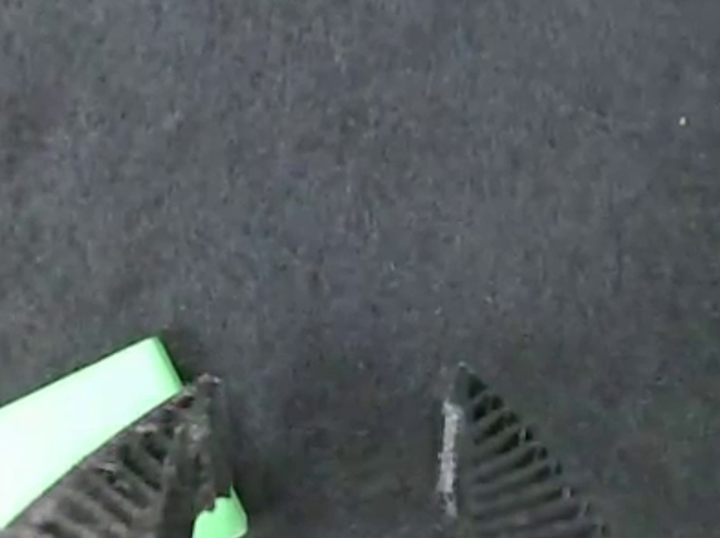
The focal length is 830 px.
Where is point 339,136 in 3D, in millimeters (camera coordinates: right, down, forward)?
(-4, -23, 144)

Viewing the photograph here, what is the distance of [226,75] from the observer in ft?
0.463

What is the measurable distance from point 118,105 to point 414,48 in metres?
0.052

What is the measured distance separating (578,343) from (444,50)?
0.056 metres

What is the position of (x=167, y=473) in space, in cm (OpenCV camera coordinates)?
(-2.4, 2.6, 10.4)

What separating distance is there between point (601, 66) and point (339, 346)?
0.067 m

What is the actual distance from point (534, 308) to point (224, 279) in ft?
0.179

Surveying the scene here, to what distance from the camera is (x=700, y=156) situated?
15.4cm

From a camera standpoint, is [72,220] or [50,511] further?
[72,220]

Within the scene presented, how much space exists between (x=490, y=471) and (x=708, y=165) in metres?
0.079

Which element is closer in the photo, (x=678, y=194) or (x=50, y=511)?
(x=50, y=511)

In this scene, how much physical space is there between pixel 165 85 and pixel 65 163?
0.022m

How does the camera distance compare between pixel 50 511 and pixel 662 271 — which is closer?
pixel 50 511

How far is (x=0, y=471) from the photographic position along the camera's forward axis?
0.127 metres

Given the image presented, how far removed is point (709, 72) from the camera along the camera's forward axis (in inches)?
6.08

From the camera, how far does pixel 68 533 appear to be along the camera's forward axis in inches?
3.63

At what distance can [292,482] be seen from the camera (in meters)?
0.143

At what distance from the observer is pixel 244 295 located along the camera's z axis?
14.2 centimetres

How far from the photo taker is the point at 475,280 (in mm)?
148

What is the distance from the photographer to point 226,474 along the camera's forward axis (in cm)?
12.7

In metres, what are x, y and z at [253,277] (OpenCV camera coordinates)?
(-0.018, 0.001, 0.142)
